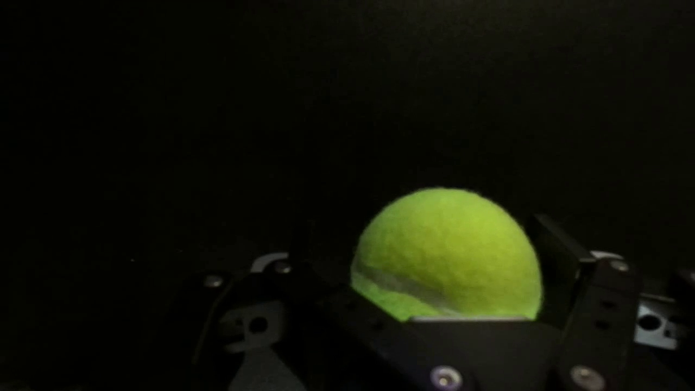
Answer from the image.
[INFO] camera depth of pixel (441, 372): 70mm
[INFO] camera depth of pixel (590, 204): 195mm
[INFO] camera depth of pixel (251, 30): 187mm
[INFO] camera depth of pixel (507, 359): 90mm
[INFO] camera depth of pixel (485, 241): 127mm
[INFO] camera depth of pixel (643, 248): 196mm
